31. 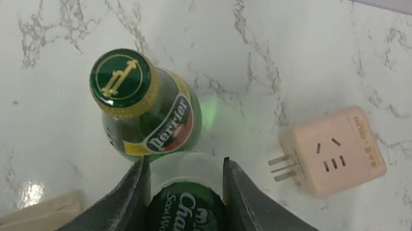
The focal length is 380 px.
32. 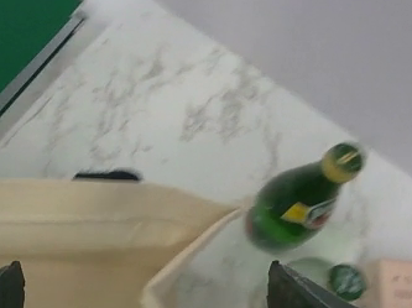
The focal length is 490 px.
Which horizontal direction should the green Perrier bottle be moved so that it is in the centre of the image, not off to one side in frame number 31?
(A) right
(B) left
A
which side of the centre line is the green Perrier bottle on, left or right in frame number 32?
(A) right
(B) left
A
